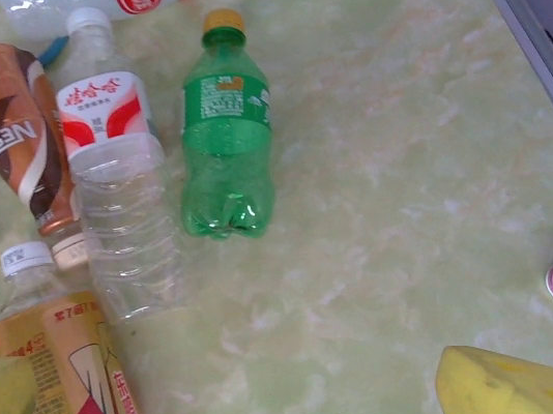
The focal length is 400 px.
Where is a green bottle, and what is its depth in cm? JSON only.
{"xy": [225, 141], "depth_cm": 24.9}
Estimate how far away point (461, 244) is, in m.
0.280
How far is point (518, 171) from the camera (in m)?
0.287
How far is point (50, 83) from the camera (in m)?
0.302
